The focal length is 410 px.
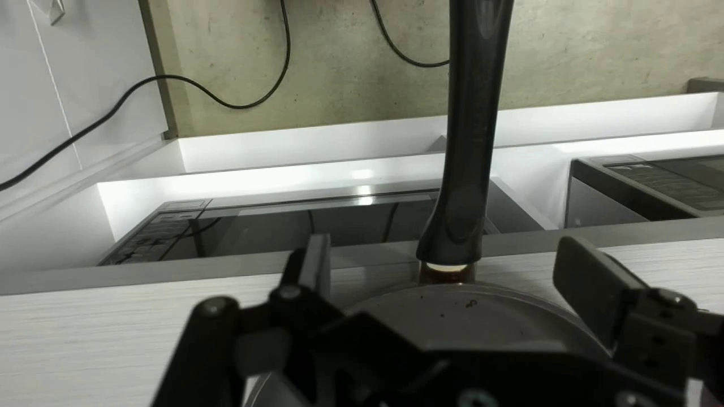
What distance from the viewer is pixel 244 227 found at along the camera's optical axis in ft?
1.988

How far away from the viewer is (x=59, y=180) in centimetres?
69.4

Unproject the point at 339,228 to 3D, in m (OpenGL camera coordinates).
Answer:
(-0.030, -0.034, -0.576)

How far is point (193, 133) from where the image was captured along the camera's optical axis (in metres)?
1.214

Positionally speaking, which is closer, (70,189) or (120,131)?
(70,189)

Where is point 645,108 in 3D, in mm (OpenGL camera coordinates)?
(735, 245, -1074)

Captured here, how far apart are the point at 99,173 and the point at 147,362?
1.911ft

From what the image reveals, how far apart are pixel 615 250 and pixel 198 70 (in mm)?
1129

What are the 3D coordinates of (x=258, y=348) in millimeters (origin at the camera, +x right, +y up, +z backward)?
(-27, -39, -110)

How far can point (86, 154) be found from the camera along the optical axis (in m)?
0.772

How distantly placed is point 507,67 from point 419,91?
248mm

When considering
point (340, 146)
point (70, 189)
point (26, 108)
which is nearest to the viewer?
point (26, 108)

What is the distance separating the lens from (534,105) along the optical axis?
1185 mm

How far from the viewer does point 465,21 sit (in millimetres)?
198

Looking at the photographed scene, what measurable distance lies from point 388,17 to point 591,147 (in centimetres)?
64.3

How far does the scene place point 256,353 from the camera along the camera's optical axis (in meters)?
0.111

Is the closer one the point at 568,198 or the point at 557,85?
the point at 568,198

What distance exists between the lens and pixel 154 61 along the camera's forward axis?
108.1cm

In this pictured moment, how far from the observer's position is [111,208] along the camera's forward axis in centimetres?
76.2

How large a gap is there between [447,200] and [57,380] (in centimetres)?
36.8

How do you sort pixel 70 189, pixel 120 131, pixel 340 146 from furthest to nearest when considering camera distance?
pixel 340 146, pixel 120 131, pixel 70 189

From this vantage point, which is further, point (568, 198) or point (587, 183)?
point (568, 198)
